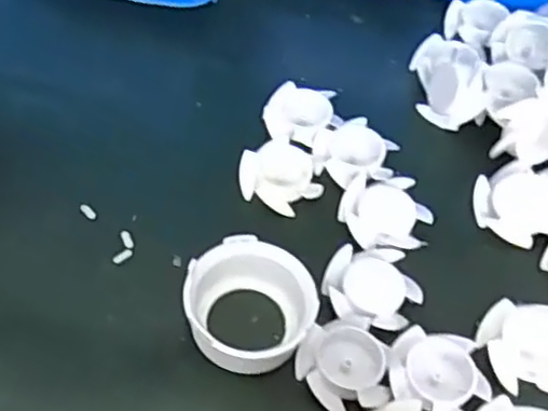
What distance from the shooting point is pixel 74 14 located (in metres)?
0.409

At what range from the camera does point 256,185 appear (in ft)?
1.126

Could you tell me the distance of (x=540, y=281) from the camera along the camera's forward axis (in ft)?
1.085

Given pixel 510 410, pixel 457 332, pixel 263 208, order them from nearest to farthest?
pixel 510 410, pixel 457 332, pixel 263 208

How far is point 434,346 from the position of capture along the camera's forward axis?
297 mm

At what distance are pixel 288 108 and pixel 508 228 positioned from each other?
12.4 cm

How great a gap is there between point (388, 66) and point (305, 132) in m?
0.083

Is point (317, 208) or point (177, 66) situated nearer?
point (317, 208)

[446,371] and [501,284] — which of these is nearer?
[446,371]

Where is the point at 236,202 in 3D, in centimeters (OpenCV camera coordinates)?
(-1.9, -0.2, 34.4)

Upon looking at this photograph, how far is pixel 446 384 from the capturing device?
294mm

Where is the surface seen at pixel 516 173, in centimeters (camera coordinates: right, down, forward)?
(11.7, -1.6, 34.8)

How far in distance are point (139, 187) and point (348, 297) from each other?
118 mm

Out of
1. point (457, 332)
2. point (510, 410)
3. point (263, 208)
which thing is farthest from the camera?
point (263, 208)

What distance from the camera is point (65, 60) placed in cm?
38.2

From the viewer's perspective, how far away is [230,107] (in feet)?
1.258

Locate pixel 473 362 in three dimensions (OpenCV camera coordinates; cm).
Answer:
(8.1, 6.5, 29.0)

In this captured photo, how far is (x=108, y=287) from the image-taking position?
30.8cm

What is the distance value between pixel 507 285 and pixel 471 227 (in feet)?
0.106

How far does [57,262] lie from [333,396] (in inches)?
5.38

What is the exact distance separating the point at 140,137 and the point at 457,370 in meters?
0.194

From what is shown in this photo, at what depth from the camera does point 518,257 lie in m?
0.338

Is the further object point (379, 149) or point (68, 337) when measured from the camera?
point (379, 149)
